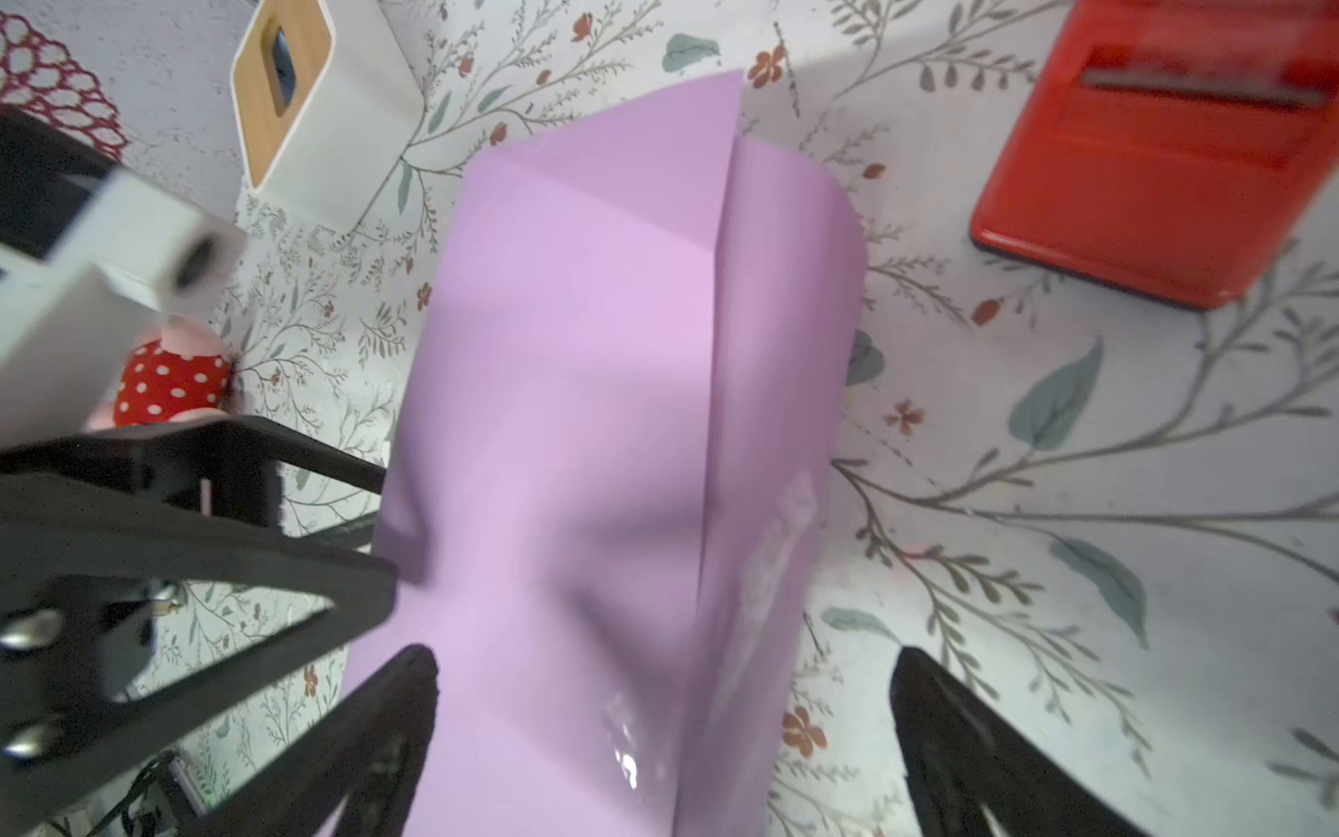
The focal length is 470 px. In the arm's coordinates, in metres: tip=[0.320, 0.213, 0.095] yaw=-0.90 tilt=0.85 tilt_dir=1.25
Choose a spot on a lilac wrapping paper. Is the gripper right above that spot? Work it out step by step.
Lilac wrapping paper: pixel (602, 498)
Where the gripper would land: (789, 614)
Offset right in the picture ≈ -0.019 m
Offset up in the picture ≈ 0.033 m
Picture right, in the arm's axes = (cos(yaw), sin(yaw)) = (cos(-0.90), sin(-0.90)) = (0.622, -0.783)
Picture up, in the arm's axes = (-sin(yaw), cos(yaw)) = (0.783, 0.622)
Move = offset right · picture right + offset up · picture up = -0.019 · (0.622, -0.783) + 0.033 · (0.783, 0.622) = (0.014, 0.035) m
New position = tip + move = (0.320, 0.213) + (0.014, 0.035) = (0.334, 0.248) m
Distance to move = √(0.014² + 0.035²) = 0.038 m
Lined up (within 0.02 m)? 0.038 ≥ 0.02, so no
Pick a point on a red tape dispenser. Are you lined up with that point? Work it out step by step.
Red tape dispenser: pixel (1169, 158)
Where the gripper would land: (789, 614)
Offset right in the picture ≈ 0.095 m
Offset up in the picture ≈ 0.092 m
Picture right, in the arm's axes = (cos(yaw), sin(yaw)) = (cos(-0.90), sin(-0.90)) = (0.622, -0.783)
Picture up, in the arm's axes = (-sin(yaw), cos(yaw)) = (0.783, 0.622)
Move = offset right · picture right + offset up · picture up = 0.095 · (0.622, -0.783) + 0.092 · (0.783, 0.622) = (0.131, -0.017) m
New position = tip + move = (0.320, 0.213) + (0.131, -0.017) = (0.451, 0.196) m
Distance to move = √(0.131² + (-0.017)²) = 0.132 m
Lined up (within 0.02 m)? 0.132 ≥ 0.02, so no
